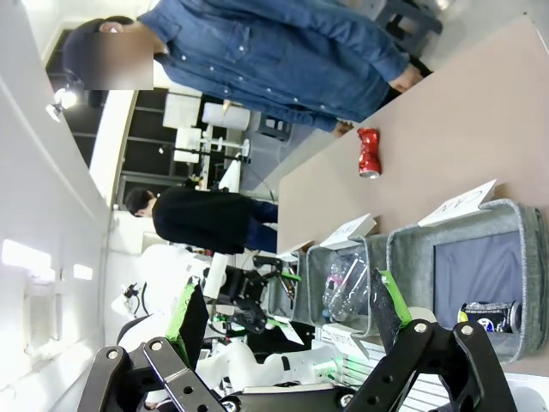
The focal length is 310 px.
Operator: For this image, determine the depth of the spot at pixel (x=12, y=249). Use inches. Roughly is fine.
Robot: Depth: 70 inches.
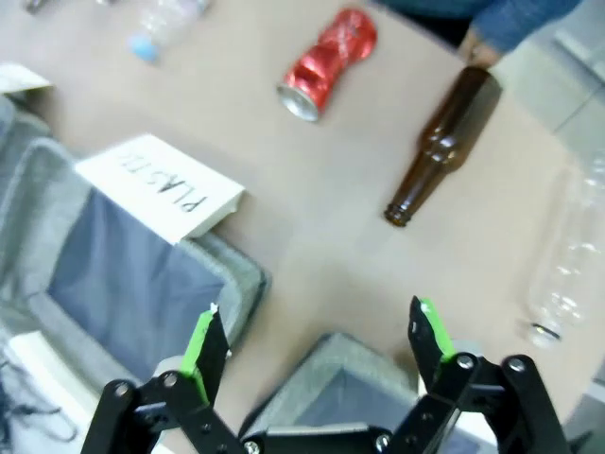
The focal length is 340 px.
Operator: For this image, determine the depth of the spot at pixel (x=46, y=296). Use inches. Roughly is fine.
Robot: Depth: 14 inches.
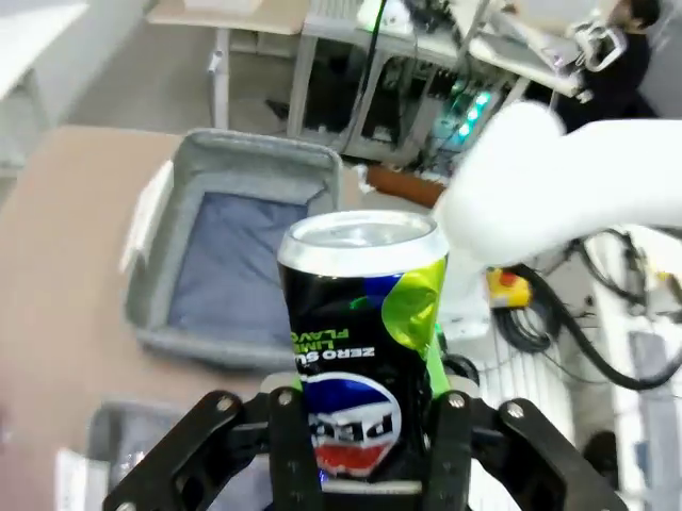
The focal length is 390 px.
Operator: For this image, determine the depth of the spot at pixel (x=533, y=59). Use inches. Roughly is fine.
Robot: Depth: 57 inches.
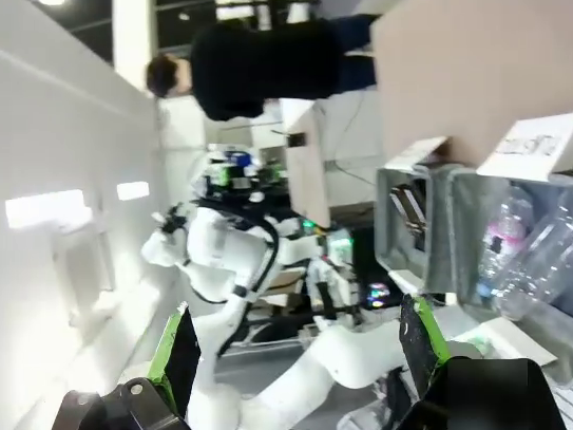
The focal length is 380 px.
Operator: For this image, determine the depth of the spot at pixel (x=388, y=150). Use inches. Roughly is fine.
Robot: Depth: 38 inches.
